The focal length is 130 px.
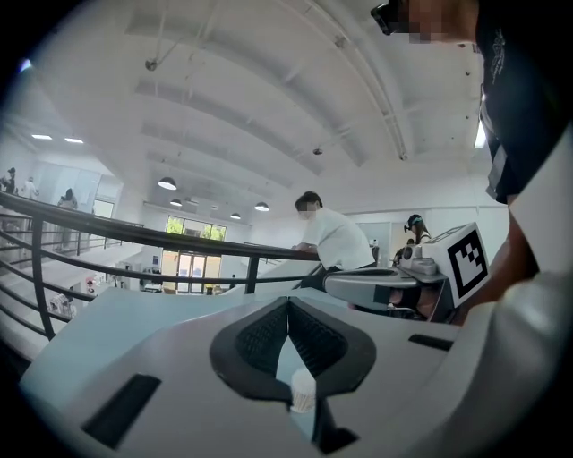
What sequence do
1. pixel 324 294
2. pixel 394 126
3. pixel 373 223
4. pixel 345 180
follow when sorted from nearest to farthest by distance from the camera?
1. pixel 324 294
2. pixel 394 126
3. pixel 345 180
4. pixel 373 223

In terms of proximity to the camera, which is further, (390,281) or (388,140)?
(388,140)

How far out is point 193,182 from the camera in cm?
484.8

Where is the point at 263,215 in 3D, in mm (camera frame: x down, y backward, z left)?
(-705, -6341, 1161)

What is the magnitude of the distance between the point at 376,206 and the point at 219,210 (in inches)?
267.45

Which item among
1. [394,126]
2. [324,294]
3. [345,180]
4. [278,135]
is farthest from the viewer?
[345,180]

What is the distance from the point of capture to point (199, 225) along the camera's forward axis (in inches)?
230.31

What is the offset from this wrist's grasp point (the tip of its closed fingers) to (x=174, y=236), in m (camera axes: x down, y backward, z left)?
(-0.020, -0.455, 0.582)

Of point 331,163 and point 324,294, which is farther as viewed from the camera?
point 331,163

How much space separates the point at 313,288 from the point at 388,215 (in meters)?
3.79

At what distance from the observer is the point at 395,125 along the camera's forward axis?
1.75 metres

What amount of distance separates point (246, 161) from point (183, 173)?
104.64 inches

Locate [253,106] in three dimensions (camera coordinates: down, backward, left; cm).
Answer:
(-262.5, -224.6, 72.9)

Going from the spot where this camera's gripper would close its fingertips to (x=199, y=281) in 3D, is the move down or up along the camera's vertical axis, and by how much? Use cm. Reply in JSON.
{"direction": "down", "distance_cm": 24.1}

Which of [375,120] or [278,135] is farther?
[278,135]

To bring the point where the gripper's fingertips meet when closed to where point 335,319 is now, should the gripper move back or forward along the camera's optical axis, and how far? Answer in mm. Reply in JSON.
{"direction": "back", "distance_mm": 42}

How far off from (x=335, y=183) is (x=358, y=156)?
1.05 metres

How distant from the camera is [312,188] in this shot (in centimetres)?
453.6

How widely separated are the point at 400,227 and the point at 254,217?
6.32 m

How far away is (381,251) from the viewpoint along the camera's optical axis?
405.1cm

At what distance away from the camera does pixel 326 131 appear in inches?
96.37

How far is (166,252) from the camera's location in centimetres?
499.1

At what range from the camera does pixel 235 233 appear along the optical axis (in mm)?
6490

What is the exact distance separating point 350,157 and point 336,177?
0.92 metres

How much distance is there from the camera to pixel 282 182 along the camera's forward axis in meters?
5.02

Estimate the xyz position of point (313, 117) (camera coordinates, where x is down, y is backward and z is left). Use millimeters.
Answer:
(-2176, -2152, -496)

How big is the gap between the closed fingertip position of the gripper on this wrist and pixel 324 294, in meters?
0.91
